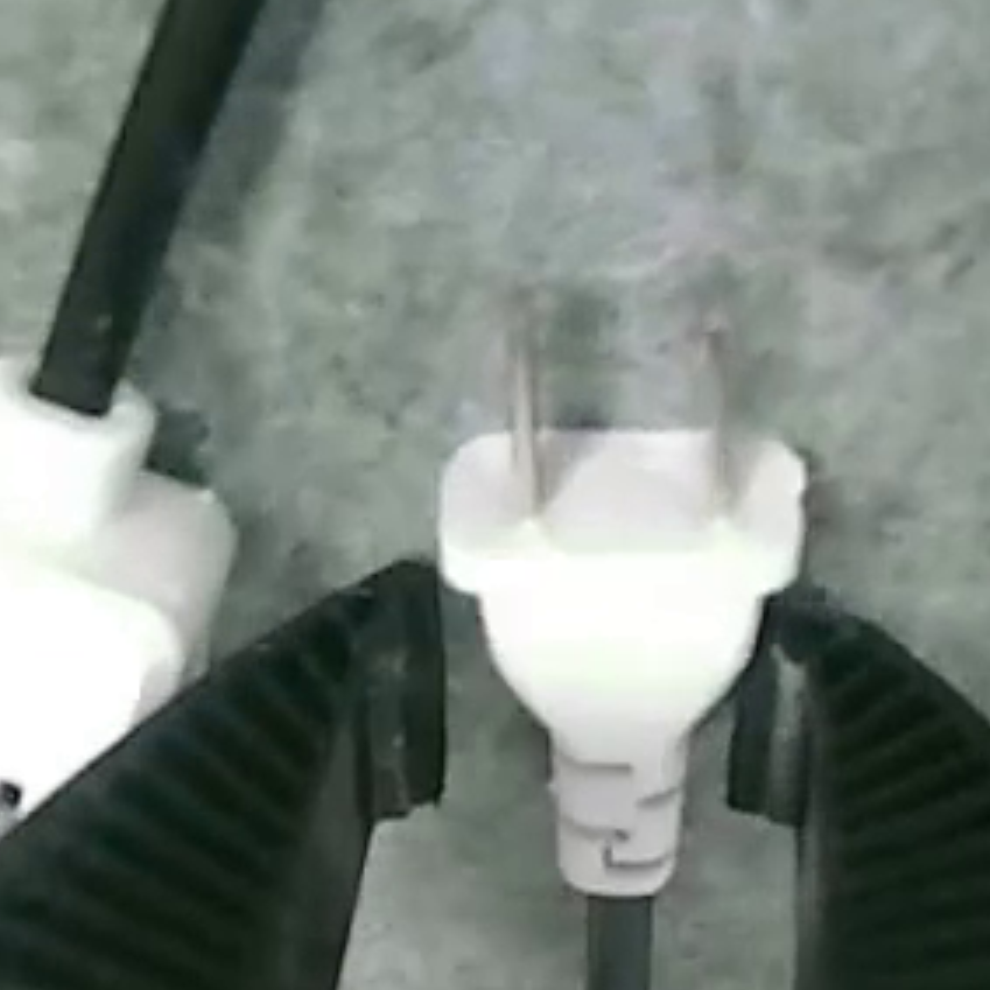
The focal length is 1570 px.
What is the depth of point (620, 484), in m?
0.107
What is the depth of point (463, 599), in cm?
11.5
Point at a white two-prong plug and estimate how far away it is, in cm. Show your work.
Pixel: (620, 557)
Opposite edges: (441, 555), (735, 677)
Apparent size = sqrt((735 - 441)^2 + (677 - 555)^2) = 318 px
Physical size: about 2.2 cm
Depth = focal length * physical size / apparent size = 1570 * 2.2 / 318 = 10.9 cm
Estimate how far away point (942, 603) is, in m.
0.113
